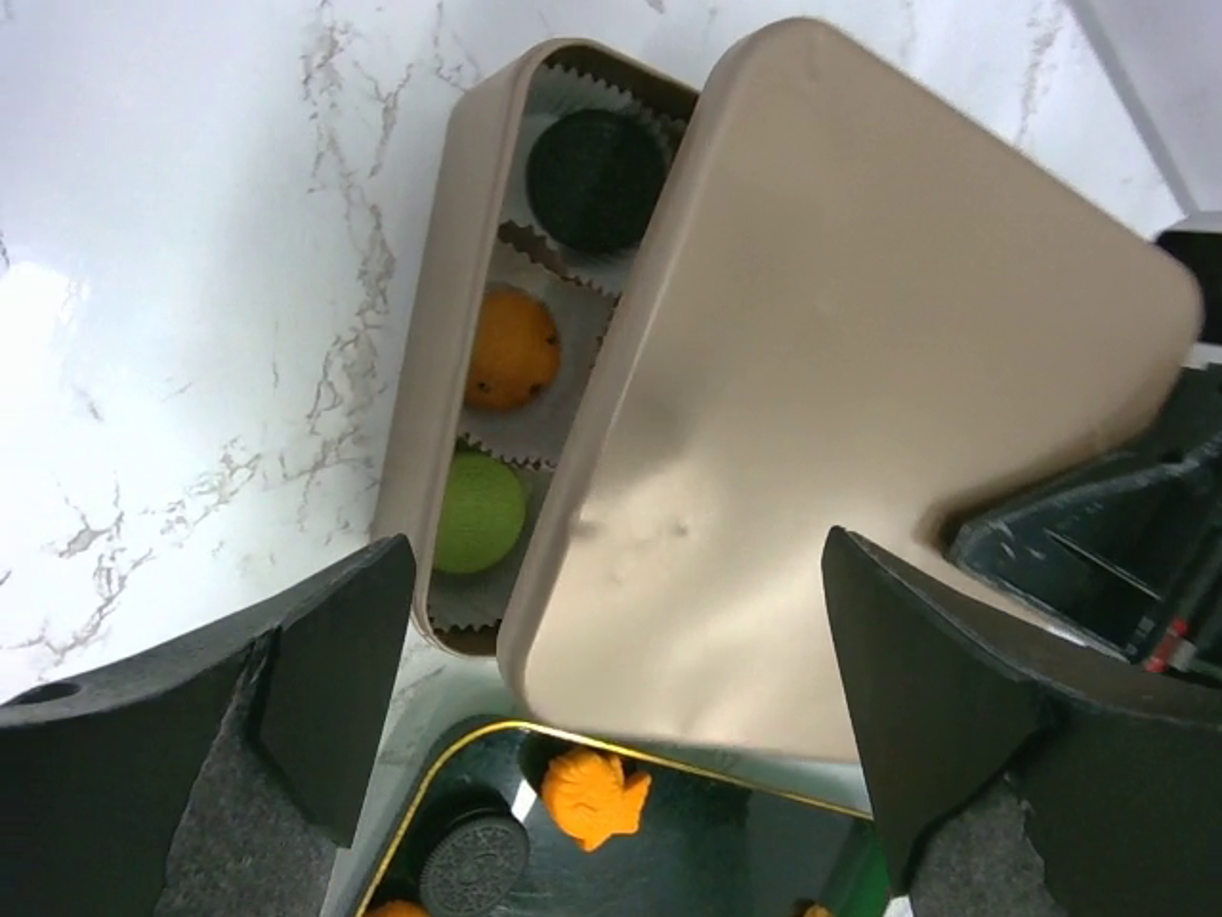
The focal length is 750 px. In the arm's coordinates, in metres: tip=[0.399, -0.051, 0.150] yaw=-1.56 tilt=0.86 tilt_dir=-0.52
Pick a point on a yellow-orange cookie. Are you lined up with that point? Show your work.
Yellow-orange cookie: pixel (516, 358)
Spot straight below the gripper: (549, 522)
Error right in the image ≈ 0.030 m (measured parallel to the ground, though from here the point appears left of the landing spot)
Error up in the image ≈ 0.035 m
Image right, in the arm's axes = (cos(yaw), sin(yaw)) = (cos(-1.56), sin(-1.56)) = (0.011, -1.000)
Image up, in the arm's axes = (-sin(yaw), cos(yaw)) = (1.000, 0.011)
Move = error right * image right + error up * image up = 0.030 * (0.011, -1.000) + 0.035 * (1.000, 0.011) = (0.035, -0.030) m
New position = tip + move = (0.399, -0.051) + (0.035, -0.030) = (0.434, -0.081) m
Length of the move = sqrt(0.035^2 + (-0.030)^2) = 0.046 m
Lined up (within 0.02 m)? 0.046 >= 0.02, so no
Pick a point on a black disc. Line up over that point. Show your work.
Black disc: pixel (596, 167)
Spot straight below the gripper: (549, 522)
Error right in the image ≈ 0.059 m
Error up in the image ≈ 0.100 m
Image right, in the arm's axes = (cos(yaw), sin(yaw)) = (cos(-1.56), sin(-1.56)) = (0.011, -1.000)
Image up, in the arm's axes = (-sin(yaw), cos(yaw)) = (1.000, 0.011)
Move = error right * image right + error up * image up = 0.059 * (0.011, -1.000) + 0.100 * (1.000, 0.011) = (0.101, -0.058) m
New position = tip + move = (0.399, -0.051) + (0.101, -0.058) = (0.500, -0.109) m
Length of the move = sqrt(0.101^2 + (-0.058)^2) = 0.116 m
Lined up before moving (within 0.02 m)? 0.116 >= 0.02, so no
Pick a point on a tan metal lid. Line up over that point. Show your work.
Tan metal lid: pixel (881, 325)
Spot straight below the gripper: (549, 522)
Error right in the image ≈ 0.084 m
Error up in the image ≈ 0.045 m
Image right, in the arm's axes = (cos(yaw), sin(yaw)) = (cos(-1.56), sin(-1.56)) = (0.011, -1.000)
Image up, in the arm's axes = (-sin(yaw), cos(yaw)) = (1.000, 0.011)
Move = error right * image right + error up * image up = 0.084 * (0.011, -1.000) + 0.045 * (1.000, 0.011) = (0.046, -0.084) m
New position = tip + move = (0.399, -0.051) + (0.046, -0.084) = (0.445, -0.135) m
Length of the move = sqrt(0.046^2 + (-0.084)^2) = 0.096 m
Lined up before moving (within 0.02 m)? 0.096 >= 0.02, so no
